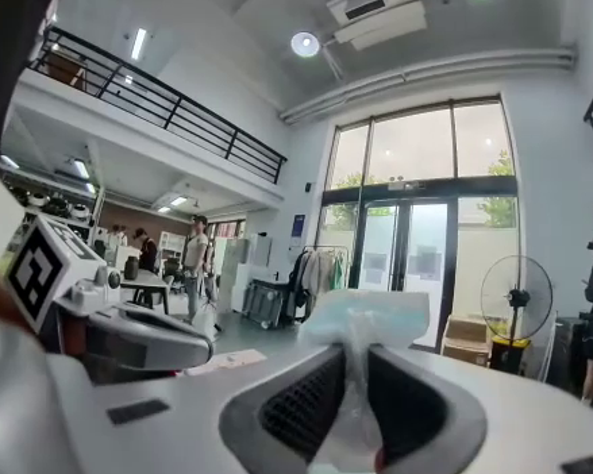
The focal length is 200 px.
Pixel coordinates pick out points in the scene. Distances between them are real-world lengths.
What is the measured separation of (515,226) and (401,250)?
6.018 feet

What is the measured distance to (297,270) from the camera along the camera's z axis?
377.0 cm

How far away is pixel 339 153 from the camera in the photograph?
4.565 meters

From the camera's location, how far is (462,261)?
2.295 metres

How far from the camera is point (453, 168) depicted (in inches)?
103.20

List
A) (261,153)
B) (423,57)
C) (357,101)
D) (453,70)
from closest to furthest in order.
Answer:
(453,70) → (423,57) → (357,101) → (261,153)

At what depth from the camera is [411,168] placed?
3189 mm

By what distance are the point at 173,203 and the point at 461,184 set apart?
6.875 meters

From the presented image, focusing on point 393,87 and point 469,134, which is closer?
point 469,134

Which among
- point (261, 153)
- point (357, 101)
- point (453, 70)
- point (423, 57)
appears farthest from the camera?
point (261, 153)

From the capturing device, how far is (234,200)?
6001 millimetres

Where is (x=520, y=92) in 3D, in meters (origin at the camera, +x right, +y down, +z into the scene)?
(3.571, -2.641, 1.657)

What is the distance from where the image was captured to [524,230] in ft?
5.093

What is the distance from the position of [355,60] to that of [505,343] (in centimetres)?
610.3

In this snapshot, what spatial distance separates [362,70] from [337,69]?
66.3 centimetres

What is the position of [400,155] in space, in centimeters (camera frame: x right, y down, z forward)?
(192.7, -160.9, 341.2)

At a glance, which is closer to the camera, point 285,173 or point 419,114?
point 419,114

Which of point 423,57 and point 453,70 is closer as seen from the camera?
point 453,70

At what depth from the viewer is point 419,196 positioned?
9.607 feet

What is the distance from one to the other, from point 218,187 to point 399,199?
137.21 inches

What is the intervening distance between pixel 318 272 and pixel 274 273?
1.471 m

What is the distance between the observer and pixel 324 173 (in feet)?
14.849

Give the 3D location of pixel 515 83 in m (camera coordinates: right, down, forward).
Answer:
(3.600, -2.916, 1.723)
